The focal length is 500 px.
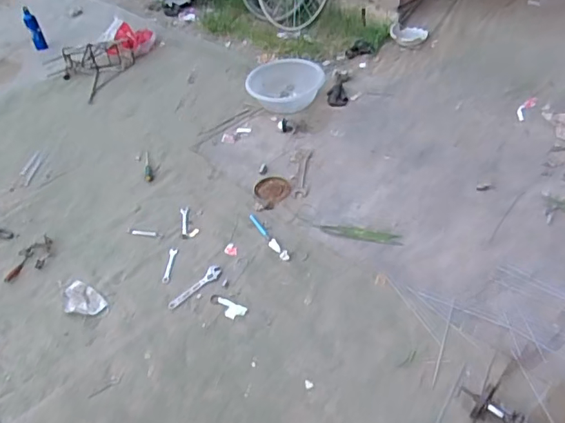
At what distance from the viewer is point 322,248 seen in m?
1.58

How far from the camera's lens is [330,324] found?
1391mm

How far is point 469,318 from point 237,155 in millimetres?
1080

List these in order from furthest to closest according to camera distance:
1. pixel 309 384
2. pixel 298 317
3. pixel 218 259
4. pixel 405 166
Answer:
pixel 405 166, pixel 218 259, pixel 298 317, pixel 309 384

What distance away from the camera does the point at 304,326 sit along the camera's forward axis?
54.95 inches

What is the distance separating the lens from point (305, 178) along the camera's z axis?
72.71 inches

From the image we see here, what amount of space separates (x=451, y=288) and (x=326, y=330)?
1.283 ft

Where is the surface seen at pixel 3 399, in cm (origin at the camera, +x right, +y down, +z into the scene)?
(-72.3, 48.7, 130.2)

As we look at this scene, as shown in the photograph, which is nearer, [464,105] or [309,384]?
[309,384]

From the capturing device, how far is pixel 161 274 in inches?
61.44

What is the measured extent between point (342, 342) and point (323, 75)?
1.40m

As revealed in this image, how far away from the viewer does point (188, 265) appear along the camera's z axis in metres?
1.59

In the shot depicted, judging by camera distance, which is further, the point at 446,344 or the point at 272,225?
the point at 272,225

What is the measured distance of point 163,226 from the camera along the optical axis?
67.88 inches

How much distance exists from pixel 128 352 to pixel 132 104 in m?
1.43

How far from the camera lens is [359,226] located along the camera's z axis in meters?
1.63

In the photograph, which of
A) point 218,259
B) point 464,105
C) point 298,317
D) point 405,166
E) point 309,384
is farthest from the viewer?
point 464,105

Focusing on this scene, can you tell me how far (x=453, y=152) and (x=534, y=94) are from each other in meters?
0.49

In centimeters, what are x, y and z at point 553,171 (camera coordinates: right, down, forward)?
(91.8, -13.6, 169.9)

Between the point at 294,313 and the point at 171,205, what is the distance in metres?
0.66

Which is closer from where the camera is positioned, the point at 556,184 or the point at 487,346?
the point at 487,346

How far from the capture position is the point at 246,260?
1571 millimetres

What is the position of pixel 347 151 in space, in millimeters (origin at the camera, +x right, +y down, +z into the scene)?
(260, -237, 1991)
